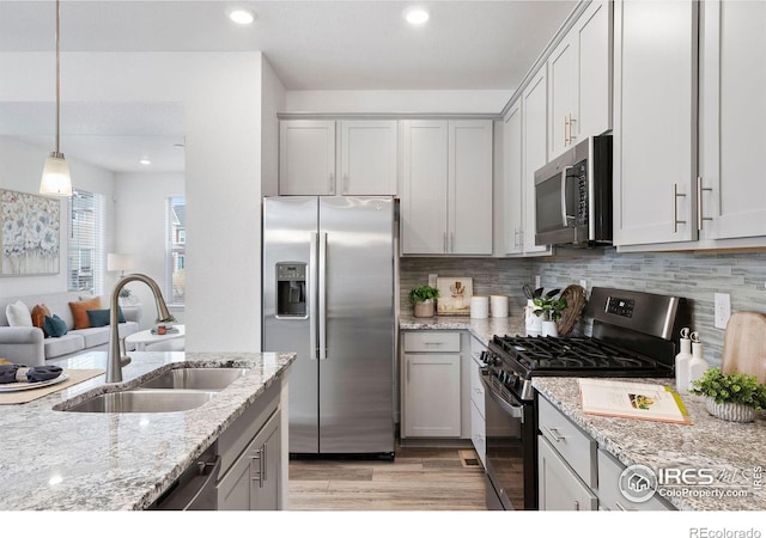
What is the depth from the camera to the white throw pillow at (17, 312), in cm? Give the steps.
Edges: (5, 313), (30, 313)
Real span across the line of sight ≈ 26.4 cm
Apparent span = 30 - 5 = 25 px
Focal length ≈ 490 px
Distance from the camera = focal length · real span / apparent span = 490 · 26.4 / 25 = 517.4 cm
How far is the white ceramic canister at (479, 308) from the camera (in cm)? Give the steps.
Edges: (479, 295), (479, 319)
Real span across the line of sight ≈ 17.7 cm
Apparent span = 319 - 295 = 24 px
Distance from the camera = focal length · real span / apparent span = 490 · 17.7 / 24 = 361.4 cm
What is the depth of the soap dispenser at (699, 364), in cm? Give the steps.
Edges: (692, 332), (692, 388)
Real span across the line of sight ≈ 17.7 cm
Apparent span = 388 - 332 = 56 px
Distance from the camera = focal length · real span / apparent span = 490 · 17.7 / 56 = 154.9 cm
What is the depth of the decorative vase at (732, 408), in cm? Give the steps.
Edges: (705, 406), (755, 416)
Real span across the line of sight ≈ 13.5 cm
Apparent span = √((755 - 705)² + (416 - 406)²) = 51 px
Distance from the camera = focal length · real span / apparent span = 490 · 13.5 / 51 = 129.7 cm
